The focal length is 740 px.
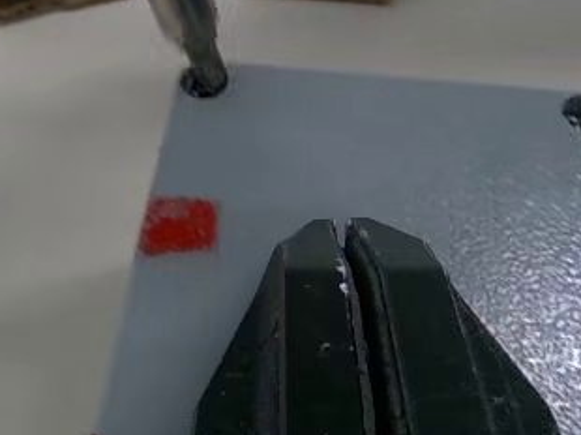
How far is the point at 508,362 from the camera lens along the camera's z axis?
76 mm

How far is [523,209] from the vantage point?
4.28 inches

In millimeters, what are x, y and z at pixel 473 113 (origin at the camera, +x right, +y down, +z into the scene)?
(29, -17, 118)

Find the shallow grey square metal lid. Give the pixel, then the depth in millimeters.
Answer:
[458, 188], 110 millimeters

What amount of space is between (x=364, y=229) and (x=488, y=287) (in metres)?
0.019

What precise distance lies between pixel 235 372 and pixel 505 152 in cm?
6.1

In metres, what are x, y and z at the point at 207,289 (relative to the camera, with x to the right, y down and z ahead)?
(-0.011, 0.009, 0.097)

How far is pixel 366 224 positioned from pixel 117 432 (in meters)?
0.041

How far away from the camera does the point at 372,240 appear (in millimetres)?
95

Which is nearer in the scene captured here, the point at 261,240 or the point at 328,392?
the point at 328,392

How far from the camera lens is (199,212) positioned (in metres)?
0.104

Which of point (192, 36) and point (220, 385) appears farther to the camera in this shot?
point (192, 36)

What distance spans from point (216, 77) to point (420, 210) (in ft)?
0.122

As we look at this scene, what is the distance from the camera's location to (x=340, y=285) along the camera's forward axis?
0.084 meters

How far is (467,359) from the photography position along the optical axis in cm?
7.2

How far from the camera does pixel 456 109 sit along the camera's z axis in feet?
0.387

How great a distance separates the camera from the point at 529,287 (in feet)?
0.334
